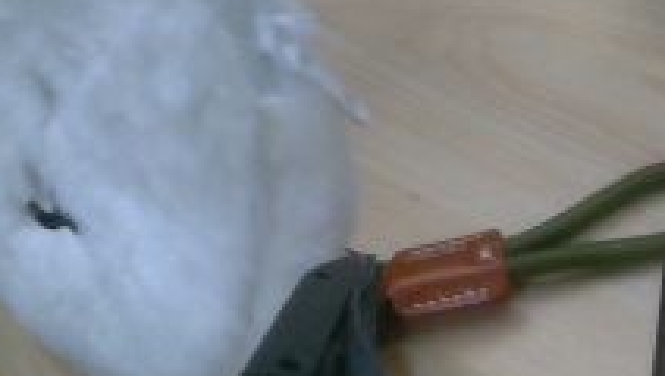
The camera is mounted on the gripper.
Operator: Is the surface at (170, 230) further back in the scene than the surface at (456, 302)? Yes or no?
Robot: No
Operator: ok so the surface at (506, 186) and the surface at (17, 136), which one is further away from the camera in this shot
Robot: surface at (506, 186)
Operator: Is the surface at (177, 164) less than 30 centimetres out from the lens? Yes or no?
Robot: Yes
Operator: Please compute the straight-line distance between the surface at (456, 302) and the surface at (177, 164). I need it in cm. Digits only.
Robot: 8.6
Operator: Could you tell me how far apart the surface at (158, 126) and the surface at (17, 136) really are in cm? Digits only.
Robot: 3.7
Operator: Could you estimate how far the surface at (158, 126) is from the camera in cm? Digits only.
Robot: 13.5
